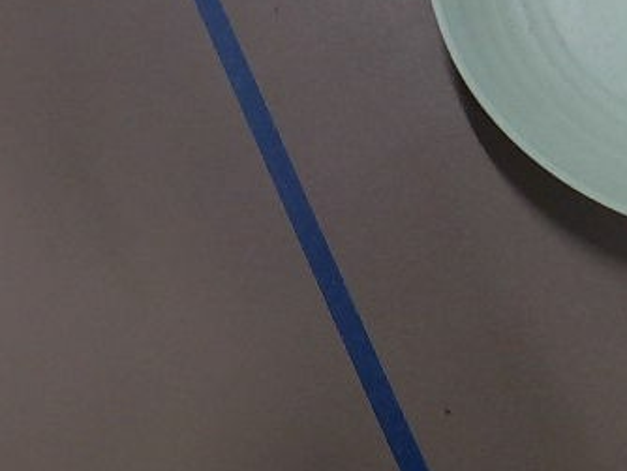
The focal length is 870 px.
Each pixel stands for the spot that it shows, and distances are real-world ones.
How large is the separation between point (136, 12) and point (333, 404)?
185mm

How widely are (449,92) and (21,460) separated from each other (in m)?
0.24

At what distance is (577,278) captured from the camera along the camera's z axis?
32.1 cm

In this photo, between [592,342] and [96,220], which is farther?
[96,220]

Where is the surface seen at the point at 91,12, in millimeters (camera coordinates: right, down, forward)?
(-98, -98, 375)

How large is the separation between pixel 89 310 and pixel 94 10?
0.13 meters

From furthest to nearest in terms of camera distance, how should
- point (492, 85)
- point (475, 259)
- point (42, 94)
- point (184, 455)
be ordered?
1. point (42, 94)
2. point (184, 455)
3. point (475, 259)
4. point (492, 85)

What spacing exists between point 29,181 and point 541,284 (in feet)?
0.72

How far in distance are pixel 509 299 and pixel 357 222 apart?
0.07m

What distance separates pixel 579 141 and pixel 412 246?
0.07 metres

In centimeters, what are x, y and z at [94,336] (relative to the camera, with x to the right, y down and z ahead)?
(-9.3, 4.3, 36.6)

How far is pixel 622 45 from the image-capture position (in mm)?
314

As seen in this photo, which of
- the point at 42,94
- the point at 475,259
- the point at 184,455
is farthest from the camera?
the point at 42,94

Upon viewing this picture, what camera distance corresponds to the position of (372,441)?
13.21 inches

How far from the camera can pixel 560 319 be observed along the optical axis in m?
0.32

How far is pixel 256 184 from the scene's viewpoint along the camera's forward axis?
0.35m

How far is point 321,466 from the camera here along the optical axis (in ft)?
1.11

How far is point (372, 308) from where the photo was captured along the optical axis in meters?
0.34

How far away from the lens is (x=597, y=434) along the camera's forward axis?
1.039ft

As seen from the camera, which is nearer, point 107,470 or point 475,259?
point 475,259

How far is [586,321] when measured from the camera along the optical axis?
320mm

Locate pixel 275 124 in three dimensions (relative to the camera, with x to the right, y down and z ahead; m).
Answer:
(-0.016, -0.045, 0.352)
